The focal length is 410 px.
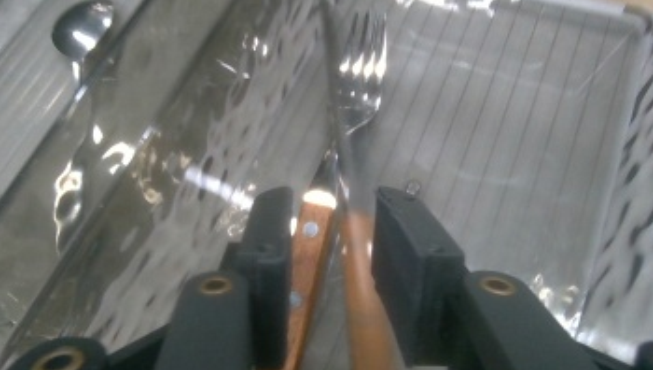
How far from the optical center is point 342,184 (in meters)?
0.181

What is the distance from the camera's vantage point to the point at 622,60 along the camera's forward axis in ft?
0.663

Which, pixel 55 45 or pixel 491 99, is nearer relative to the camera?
pixel 491 99

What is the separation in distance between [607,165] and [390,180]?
0.092 meters

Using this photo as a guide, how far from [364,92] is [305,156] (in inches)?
1.75

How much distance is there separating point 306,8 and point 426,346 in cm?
16.5

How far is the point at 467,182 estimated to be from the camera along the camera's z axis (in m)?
0.183

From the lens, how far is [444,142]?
0.627ft

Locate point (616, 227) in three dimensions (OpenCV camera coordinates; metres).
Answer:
(0.109, 0.016, 0.160)

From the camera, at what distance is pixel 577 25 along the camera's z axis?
21.2 centimetres

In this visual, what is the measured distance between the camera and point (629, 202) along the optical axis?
0.519 feet

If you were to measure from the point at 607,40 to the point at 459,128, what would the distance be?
0.088m

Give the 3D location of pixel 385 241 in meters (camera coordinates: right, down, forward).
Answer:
(0.013, 0.013, 0.093)

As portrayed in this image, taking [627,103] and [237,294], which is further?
[627,103]

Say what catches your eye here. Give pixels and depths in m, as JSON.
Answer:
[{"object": "wooden handle", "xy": [308, 264], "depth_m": 0.150}, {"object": "thin dark blade", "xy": [361, 277], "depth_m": 0.157}]

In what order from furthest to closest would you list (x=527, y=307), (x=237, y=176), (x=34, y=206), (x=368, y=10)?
(x=368, y=10) > (x=237, y=176) > (x=34, y=206) > (x=527, y=307)

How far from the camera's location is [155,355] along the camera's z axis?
0.063m

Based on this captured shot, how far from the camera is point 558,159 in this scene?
0.185 metres
